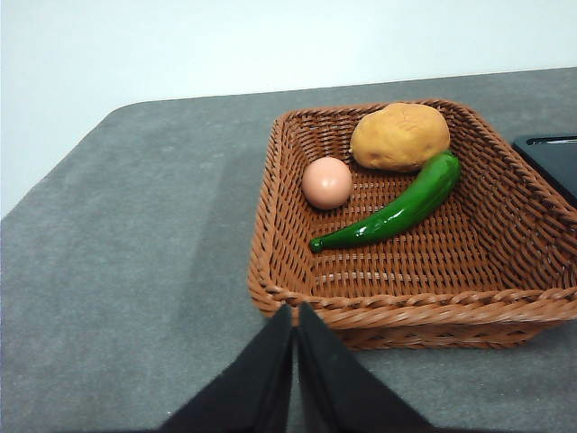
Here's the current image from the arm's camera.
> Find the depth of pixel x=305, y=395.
11.1 cm
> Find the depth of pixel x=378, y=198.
37.1 cm
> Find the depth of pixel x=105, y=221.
38.9 cm
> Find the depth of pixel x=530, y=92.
61.5 cm
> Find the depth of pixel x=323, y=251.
31.4 cm
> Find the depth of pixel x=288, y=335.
10.1 cm
